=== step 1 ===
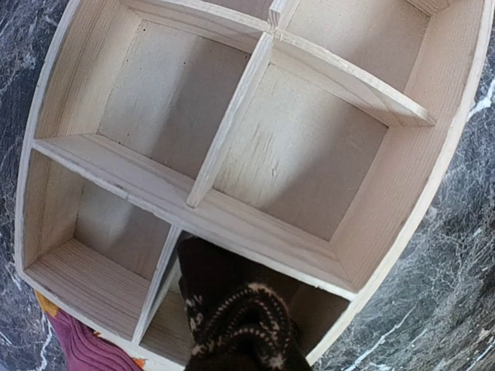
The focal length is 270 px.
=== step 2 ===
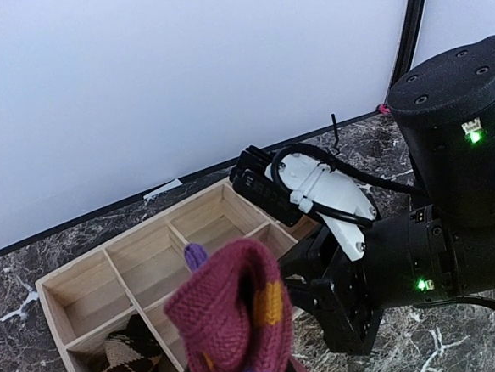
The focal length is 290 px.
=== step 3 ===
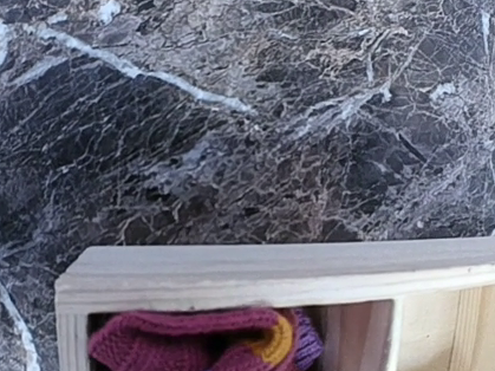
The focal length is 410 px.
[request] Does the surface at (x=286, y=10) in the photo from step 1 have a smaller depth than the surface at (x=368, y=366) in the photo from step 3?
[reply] Yes
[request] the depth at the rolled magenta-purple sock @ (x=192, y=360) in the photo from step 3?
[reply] ~8.2 centimeters
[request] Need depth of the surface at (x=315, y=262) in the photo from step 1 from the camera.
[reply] ~10.3 centimeters
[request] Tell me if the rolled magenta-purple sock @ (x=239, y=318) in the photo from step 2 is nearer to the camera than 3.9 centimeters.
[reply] No
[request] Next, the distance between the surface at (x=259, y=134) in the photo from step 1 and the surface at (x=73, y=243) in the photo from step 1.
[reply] ~13.5 centimeters
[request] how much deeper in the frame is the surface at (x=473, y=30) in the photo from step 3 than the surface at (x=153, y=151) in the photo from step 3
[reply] ~3.3 centimeters
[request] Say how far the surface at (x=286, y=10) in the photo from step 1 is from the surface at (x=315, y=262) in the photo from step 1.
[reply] ~9.8 centimeters
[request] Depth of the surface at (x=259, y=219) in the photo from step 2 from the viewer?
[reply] ~30.4 centimeters
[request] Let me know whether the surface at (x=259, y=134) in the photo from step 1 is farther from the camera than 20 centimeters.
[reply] No
